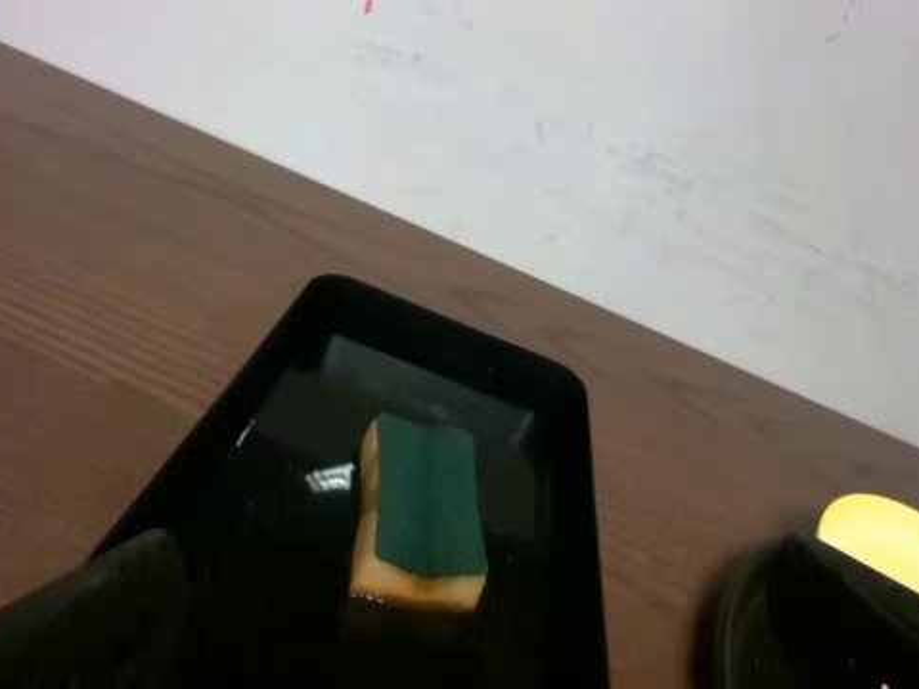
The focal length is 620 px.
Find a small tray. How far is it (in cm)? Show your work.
Pixel: (249, 496)
Opposite edges: (152, 481), (592, 481)
Size in pixels = 592 - 152 = 440 px
True size ~ 21.3 cm
Depth = focal length * true size / size in pixels = 620 * 21.3 / 440 = 30.0 cm
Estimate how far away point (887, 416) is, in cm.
64.0
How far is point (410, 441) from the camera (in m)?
0.311
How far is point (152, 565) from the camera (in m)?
0.086
